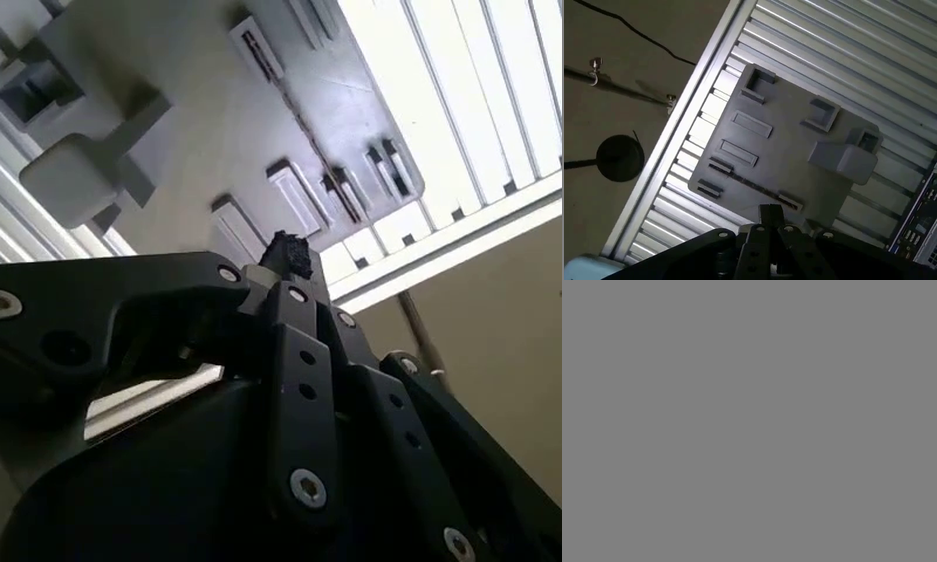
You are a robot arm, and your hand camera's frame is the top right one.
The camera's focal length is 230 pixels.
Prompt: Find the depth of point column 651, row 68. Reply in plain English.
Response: I'd say 113.8 centimetres.

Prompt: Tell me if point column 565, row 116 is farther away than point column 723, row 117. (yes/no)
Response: yes

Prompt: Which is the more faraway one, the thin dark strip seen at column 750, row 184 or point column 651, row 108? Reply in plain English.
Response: Point column 651, row 108 is farther.

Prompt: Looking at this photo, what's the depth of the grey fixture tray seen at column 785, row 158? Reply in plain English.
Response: Maybe 33.2 centimetres.

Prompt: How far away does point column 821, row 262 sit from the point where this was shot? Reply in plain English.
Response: Around 8.4 centimetres.

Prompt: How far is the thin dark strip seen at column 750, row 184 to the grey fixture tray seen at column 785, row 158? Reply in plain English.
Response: Somewhere around 6.2 centimetres.

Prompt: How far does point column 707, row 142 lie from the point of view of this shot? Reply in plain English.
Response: Point column 707, row 142 sits about 33.3 centimetres away.

